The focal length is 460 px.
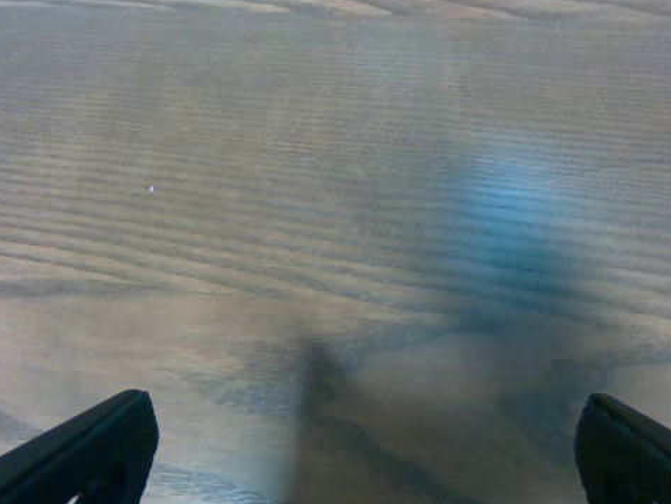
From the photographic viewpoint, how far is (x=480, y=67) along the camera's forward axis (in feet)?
0.785

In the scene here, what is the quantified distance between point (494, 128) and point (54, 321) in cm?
21.9

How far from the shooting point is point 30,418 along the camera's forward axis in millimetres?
187

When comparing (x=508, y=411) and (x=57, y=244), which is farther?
(x=57, y=244)

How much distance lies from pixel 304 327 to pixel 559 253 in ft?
0.365

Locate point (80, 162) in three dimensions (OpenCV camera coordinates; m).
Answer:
(-0.130, -0.046, 0.242)

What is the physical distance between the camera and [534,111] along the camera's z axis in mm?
222

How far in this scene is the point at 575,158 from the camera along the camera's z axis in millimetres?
208

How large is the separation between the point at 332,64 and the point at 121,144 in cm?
11.9

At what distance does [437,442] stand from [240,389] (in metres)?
0.077

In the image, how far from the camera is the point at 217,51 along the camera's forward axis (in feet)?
0.876

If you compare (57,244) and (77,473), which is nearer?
(77,473)

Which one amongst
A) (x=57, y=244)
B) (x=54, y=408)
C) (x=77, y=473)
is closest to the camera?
(x=77, y=473)

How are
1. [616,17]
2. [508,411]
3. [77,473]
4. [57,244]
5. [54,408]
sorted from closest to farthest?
[77,473]
[508,411]
[54,408]
[57,244]
[616,17]

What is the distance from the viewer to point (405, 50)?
0.824 ft

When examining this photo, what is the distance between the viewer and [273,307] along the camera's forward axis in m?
0.194

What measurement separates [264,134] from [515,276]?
0.139 m

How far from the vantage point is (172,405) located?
182 mm

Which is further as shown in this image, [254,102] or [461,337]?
[254,102]

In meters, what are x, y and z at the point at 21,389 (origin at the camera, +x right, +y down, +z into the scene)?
(-0.127, 0.056, 0.193)

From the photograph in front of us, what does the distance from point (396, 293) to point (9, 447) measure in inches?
6.38

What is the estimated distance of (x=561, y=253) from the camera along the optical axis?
189 millimetres

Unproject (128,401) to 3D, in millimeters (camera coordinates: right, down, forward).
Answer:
(-39, 28, 89)
